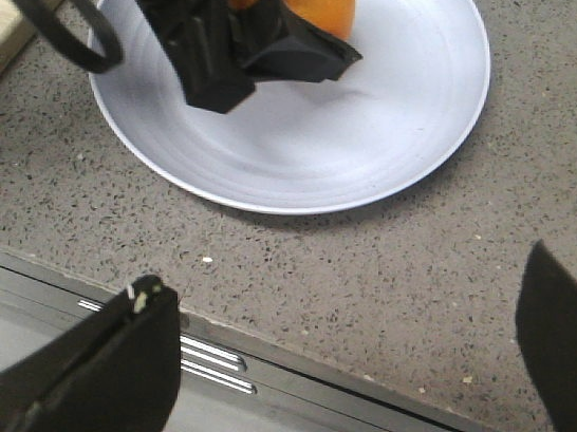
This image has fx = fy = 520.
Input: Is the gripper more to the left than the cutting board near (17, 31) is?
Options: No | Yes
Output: No
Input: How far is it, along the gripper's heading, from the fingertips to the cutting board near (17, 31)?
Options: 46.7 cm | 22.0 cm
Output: 22.0 cm
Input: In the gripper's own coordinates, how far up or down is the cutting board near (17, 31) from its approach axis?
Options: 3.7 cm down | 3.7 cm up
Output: 3.7 cm up
